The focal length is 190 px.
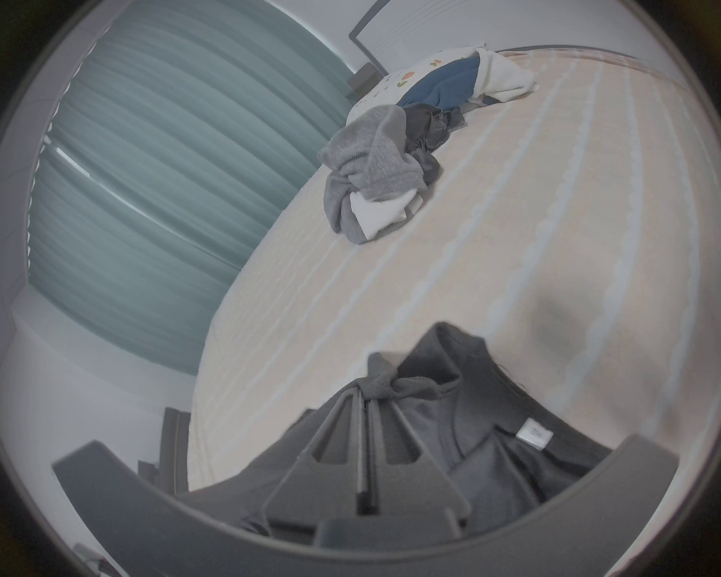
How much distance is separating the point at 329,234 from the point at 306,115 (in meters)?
1.236

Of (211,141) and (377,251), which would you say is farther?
(211,141)

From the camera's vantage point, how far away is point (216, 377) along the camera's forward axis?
1.850ft

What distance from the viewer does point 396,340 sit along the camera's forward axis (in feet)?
0.626

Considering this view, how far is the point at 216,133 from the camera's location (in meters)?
0.849

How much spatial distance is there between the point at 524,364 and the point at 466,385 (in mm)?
45

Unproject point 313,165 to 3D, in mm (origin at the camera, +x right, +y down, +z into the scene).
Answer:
(-331, -868, 1218)

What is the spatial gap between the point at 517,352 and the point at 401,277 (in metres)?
0.141

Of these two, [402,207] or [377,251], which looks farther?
[377,251]

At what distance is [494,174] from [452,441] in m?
0.281

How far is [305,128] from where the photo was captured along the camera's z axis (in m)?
1.063

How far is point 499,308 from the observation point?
0.138 metres

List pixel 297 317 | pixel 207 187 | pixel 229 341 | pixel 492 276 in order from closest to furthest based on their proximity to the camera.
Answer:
pixel 492 276 < pixel 297 317 < pixel 229 341 < pixel 207 187

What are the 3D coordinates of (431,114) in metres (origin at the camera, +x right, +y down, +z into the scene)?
(0.132, -0.322, 0.274)

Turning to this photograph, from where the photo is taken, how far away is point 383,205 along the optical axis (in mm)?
249

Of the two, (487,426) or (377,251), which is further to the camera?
(377,251)

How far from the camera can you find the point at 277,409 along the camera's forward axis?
0.265 m

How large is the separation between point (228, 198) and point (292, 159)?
51.8 centimetres

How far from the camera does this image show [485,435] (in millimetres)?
100

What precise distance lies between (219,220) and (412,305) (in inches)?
59.52

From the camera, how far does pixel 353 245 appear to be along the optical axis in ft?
1.067

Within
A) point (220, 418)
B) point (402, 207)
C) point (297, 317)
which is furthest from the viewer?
point (220, 418)

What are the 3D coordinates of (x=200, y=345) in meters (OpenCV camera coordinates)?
(-1.634, 0.576, 1.614)
